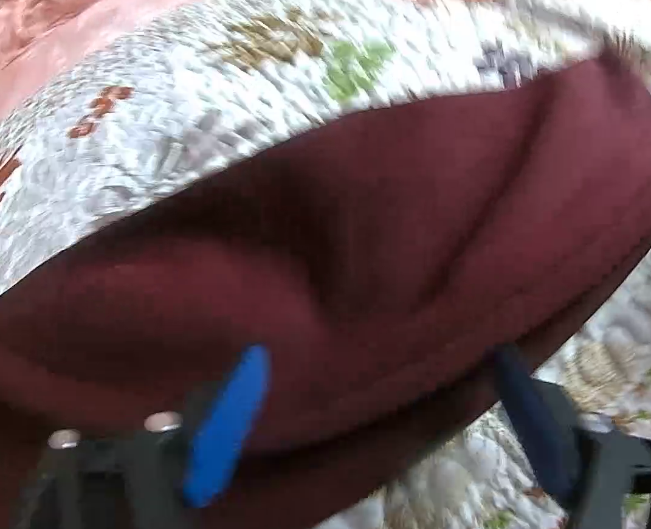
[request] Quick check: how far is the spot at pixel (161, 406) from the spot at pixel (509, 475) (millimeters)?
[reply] 130mm
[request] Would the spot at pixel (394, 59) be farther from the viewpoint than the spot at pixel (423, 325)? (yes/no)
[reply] yes
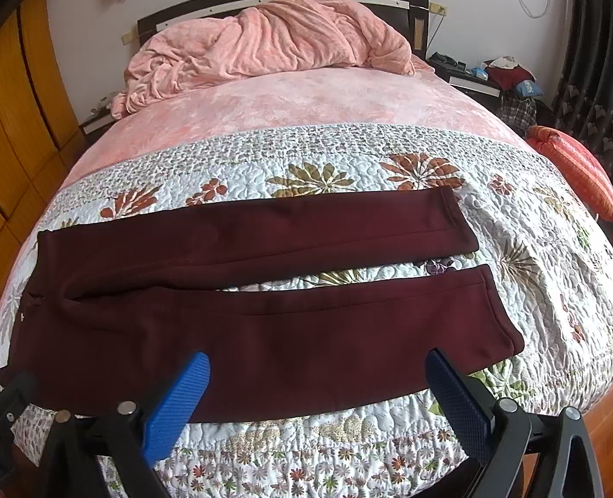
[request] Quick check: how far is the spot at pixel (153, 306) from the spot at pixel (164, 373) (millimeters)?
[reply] 93mm
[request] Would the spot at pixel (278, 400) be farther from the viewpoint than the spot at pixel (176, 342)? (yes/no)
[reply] no
